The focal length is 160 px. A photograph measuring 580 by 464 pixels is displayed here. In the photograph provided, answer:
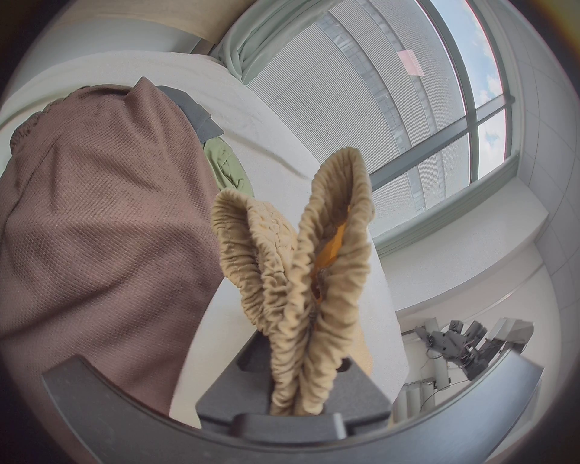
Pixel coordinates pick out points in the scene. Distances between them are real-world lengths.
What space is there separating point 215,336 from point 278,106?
1258mm

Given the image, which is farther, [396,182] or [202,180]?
[396,182]

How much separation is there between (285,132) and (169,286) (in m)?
0.887

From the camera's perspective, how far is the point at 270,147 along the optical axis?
46.3cm

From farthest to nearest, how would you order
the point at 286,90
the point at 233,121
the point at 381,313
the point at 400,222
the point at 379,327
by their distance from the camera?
the point at 400,222
the point at 286,90
the point at 381,313
the point at 379,327
the point at 233,121

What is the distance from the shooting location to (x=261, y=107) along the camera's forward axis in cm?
68.4

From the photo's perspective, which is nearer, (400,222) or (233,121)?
(233,121)

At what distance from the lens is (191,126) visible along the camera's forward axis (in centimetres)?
16.0

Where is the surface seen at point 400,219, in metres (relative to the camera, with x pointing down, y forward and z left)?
(-0.153, 1.626, -1.328)

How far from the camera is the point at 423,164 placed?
111.9 centimetres

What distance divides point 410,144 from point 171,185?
5.663 ft

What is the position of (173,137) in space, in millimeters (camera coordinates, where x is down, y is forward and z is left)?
(-105, 132, 128)

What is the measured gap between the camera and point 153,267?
3.81 inches

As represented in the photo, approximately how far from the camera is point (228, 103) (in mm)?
394

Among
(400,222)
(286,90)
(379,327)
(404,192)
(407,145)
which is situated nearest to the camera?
(379,327)

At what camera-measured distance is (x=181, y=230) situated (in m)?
0.119

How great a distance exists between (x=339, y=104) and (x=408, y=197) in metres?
1.187

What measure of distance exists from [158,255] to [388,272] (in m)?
2.346

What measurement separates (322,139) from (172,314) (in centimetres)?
133.6

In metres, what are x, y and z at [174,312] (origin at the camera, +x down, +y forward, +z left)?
(0.067, 0.104, 0.096)

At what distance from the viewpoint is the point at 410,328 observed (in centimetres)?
171.5

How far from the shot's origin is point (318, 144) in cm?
114.2
